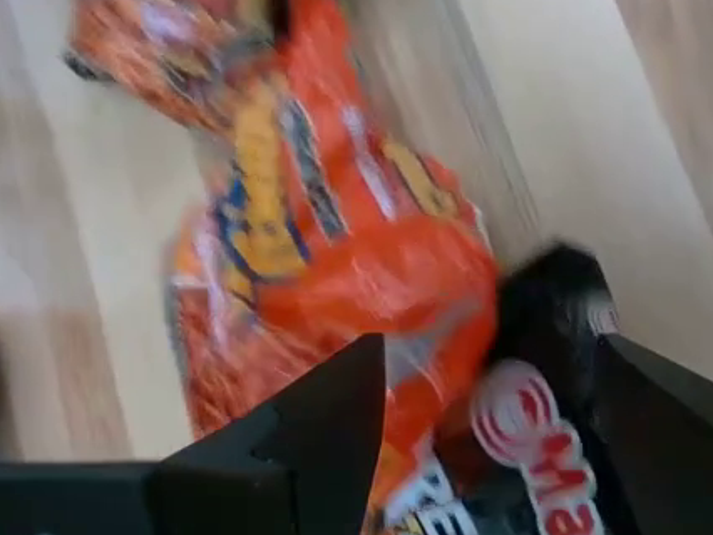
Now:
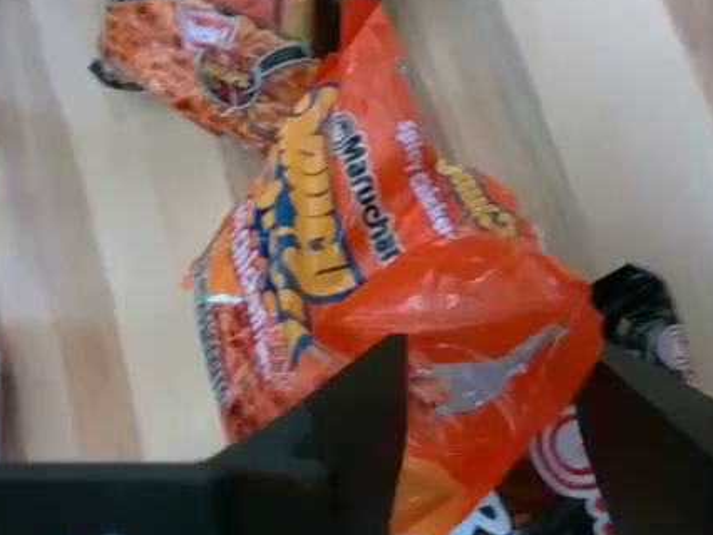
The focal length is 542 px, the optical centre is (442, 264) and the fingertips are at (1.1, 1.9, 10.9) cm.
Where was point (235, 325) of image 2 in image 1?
[196, 307]
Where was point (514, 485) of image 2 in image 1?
[455, 455]
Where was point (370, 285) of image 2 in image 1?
[315, 268]
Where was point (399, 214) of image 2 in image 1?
[345, 198]
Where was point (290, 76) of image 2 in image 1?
[246, 65]
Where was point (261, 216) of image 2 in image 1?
[221, 202]
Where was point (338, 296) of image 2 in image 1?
[285, 278]
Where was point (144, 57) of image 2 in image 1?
[112, 50]
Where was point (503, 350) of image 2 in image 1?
[432, 328]
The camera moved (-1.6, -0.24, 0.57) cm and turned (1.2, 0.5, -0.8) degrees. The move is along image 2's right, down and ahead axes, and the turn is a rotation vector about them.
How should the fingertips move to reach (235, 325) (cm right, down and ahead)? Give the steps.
In image 1: (196, 307)
Lens distortion: small
Without the rotation = (196, 307) rotated by (-1.2, -0.5, 0.8) degrees = (189, 315)
Shift in x = 189 - 235 = -46 px
Pixels from centre = 189 - 442 = -253 px
Depth = (focal length × move right - pixels from centre × move ahead) / shift = (542 × (-1.6) - (-253) × 0.57) / (-46) = (-867.2 - (-144.21)) / (-46) = -722.99 / (-46) = 15.7 cm
Right of the camera = (x - centre x) × depth / focal length = (235 - 442) × 15.7 / 542 = -6.0 cm
Down from the camera = (y - centre y) × depth / focal length = (325 - 264) × 15.7 / 542 = 1.8 cm
Offset = (right, down, depth) - fingertips = (-6.0, 1.8, 15.7) - (1.1, 1.9, 10.9) = (-7.1, -0.1, 4.8) cm
Between the fingers? no
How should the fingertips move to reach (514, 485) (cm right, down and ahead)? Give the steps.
In image 1: (455, 455)
Lens distortion: small
Without the rotation = (455, 455) rotated by (-1.2, -0.5, 0.8) degrees = (448, 468)
Shift in x = 448 - 514 = -66 px
Pixels from centre = 448 - 442 = 6 px
Depth = (focal length × move right - pixels from centre × move ahead) / shift = (542 × (-1.6) - 6 × 0.57) / (-66) = (-867.2 - 3.42) / (-66) = -870.62 / (-66) = 13.2 cm
Right of the camera = (x - centre x) × depth / focal length = (514 - 442) × 13.2 / 542 = 1.8 cm
Down from the camera = (y - centre y) × depth / focal length = (485 - 264) × 13.2 / 542 = 5.4 cm
Offset = (right, down, depth) - fingertips = (1.8, 5.4, 13.2) - (1.1, 1.9, 10.9) = (0.7, 3.5, 2.3) cm
Between the fingers? no
